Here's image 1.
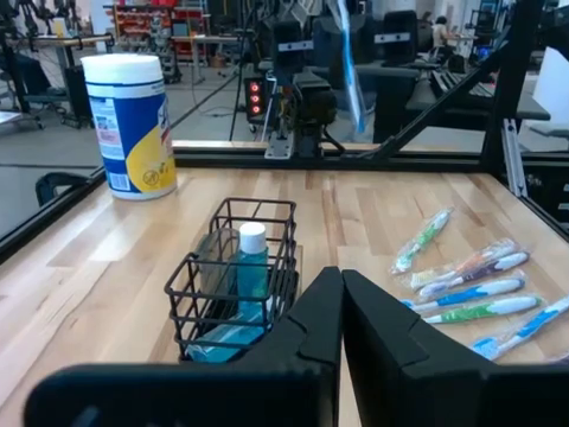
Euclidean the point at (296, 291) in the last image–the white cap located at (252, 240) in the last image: 113 mm
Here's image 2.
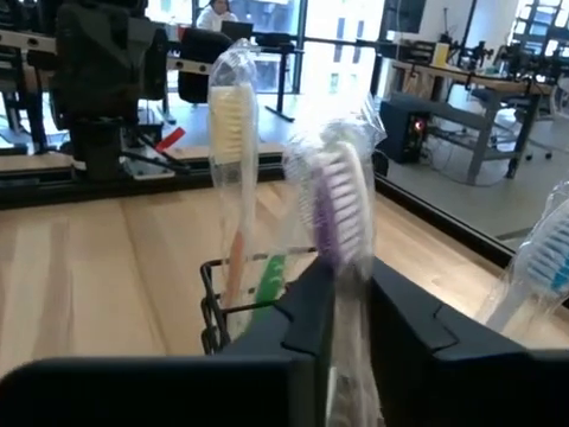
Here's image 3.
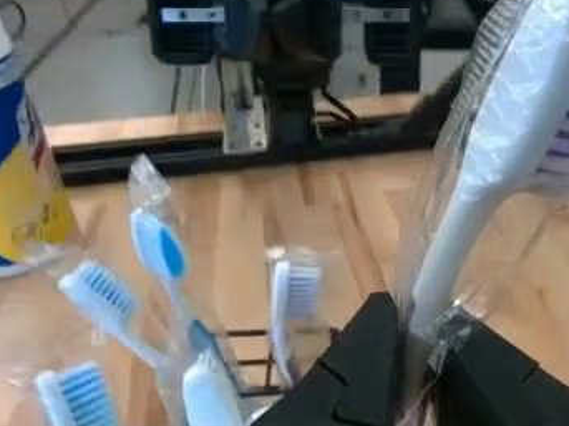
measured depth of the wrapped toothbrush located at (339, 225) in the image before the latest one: 98 mm
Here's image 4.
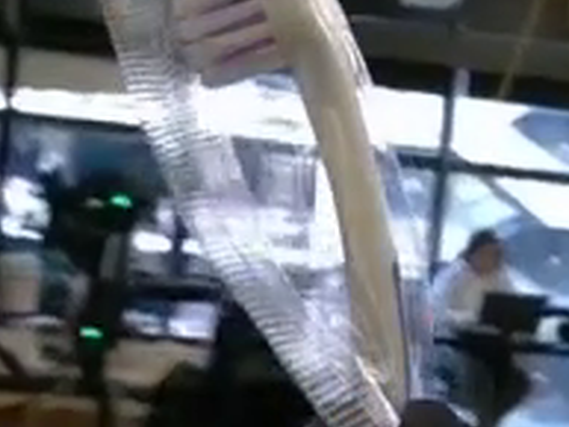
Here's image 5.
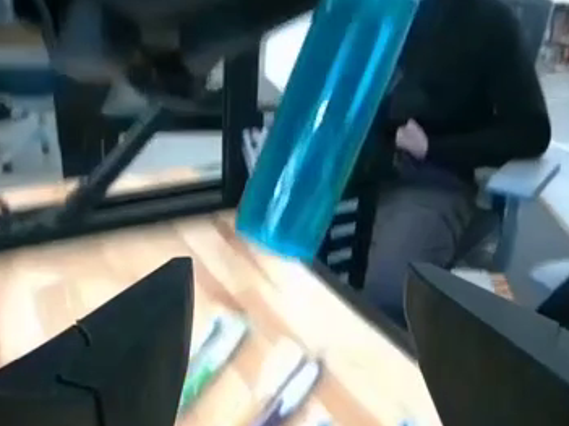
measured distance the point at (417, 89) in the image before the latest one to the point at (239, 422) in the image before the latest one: 4178 mm
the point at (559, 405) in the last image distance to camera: 64 mm
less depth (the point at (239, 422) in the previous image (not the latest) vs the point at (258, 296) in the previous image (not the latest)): the point at (258, 296) in the previous image (not the latest)
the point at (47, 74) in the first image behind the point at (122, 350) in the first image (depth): 3592 mm
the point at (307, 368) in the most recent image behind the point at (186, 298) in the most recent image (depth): 317 mm
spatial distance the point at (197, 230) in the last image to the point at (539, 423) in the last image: 572 mm
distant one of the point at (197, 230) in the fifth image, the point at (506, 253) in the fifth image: the point at (506, 253) in the fifth image
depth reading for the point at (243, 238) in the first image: 346 mm
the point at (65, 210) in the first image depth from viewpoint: 604 mm
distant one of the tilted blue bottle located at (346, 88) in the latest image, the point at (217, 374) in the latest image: the point at (217, 374) in the latest image
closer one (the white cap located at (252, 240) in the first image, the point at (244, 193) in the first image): the white cap located at (252, 240) in the first image
